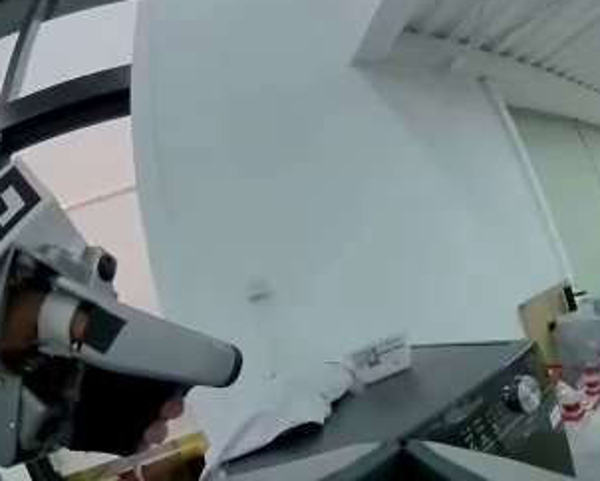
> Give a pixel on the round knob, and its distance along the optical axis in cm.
(525, 390), 34.3 centimetres
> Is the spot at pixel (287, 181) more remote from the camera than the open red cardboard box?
I'd need a view that shows the open red cardboard box, and this one doesn't.
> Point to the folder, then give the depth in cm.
The camera can't see the folder from here.
